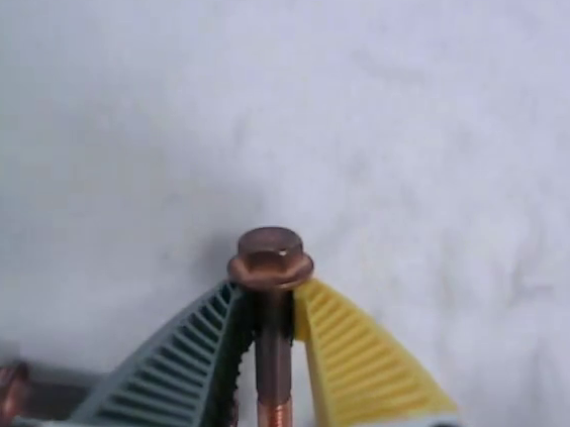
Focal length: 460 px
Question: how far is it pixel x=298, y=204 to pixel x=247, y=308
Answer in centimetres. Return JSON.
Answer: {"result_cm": 3.4}

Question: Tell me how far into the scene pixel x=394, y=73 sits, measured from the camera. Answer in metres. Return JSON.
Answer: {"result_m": 0.123}

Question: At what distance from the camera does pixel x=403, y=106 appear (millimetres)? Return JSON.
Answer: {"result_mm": 125}

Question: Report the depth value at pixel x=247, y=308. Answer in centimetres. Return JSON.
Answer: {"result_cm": 11.4}

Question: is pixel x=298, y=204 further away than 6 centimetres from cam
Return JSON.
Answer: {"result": true}

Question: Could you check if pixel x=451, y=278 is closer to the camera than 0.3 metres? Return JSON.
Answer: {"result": true}

